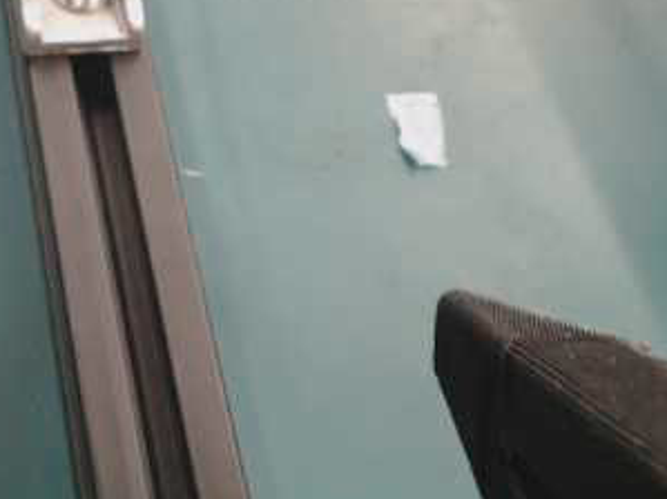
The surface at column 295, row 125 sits 26.8 centimetres from the camera.
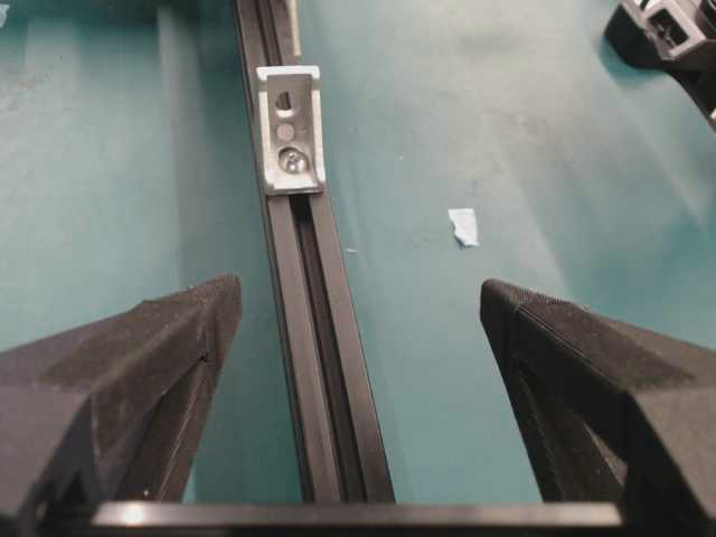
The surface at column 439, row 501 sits 20.8 centimetres from the camera.
